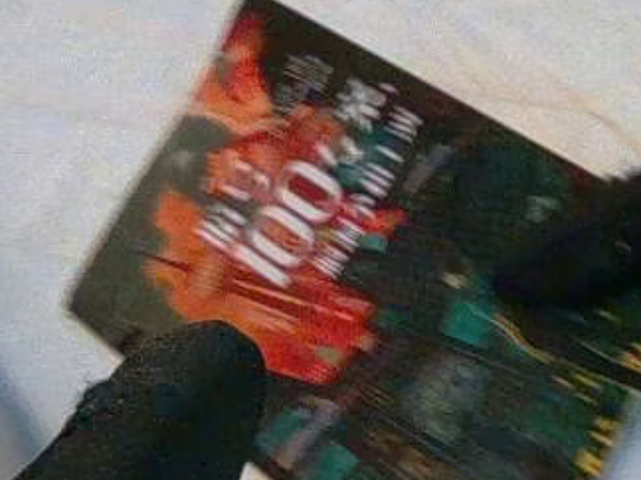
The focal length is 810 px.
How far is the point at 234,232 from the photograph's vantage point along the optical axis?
0.30m

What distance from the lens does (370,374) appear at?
10.59 inches

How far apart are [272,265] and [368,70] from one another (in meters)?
0.07

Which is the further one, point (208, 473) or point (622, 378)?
point (622, 378)

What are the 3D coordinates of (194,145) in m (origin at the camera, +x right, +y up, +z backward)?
(-0.045, 0.034, -0.312)

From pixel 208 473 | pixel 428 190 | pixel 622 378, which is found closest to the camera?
pixel 208 473

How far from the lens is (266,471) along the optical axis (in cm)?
27.7

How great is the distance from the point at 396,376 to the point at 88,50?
26.8 centimetres

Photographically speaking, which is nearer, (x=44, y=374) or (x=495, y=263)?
(x=495, y=263)

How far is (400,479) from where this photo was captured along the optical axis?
0.26 meters

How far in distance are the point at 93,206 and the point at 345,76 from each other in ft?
0.46

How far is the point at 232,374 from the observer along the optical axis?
0.298 feet

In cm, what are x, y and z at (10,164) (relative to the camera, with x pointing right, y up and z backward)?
(-13.6, 3.2, -39.4)

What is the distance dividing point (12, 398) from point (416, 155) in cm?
17.0

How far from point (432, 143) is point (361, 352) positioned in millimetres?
73

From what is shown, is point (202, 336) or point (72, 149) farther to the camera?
point (72, 149)

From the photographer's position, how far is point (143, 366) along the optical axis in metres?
0.09

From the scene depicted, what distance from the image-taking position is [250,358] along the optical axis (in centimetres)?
9.7

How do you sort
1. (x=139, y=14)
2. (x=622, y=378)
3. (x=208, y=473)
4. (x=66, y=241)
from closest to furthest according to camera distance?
(x=208, y=473), (x=622, y=378), (x=66, y=241), (x=139, y=14)

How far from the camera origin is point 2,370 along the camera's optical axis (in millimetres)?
319

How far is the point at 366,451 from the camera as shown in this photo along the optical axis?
0.26 meters

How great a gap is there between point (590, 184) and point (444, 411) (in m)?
0.09

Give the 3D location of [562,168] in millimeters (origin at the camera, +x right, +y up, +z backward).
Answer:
(75, 22, -248)
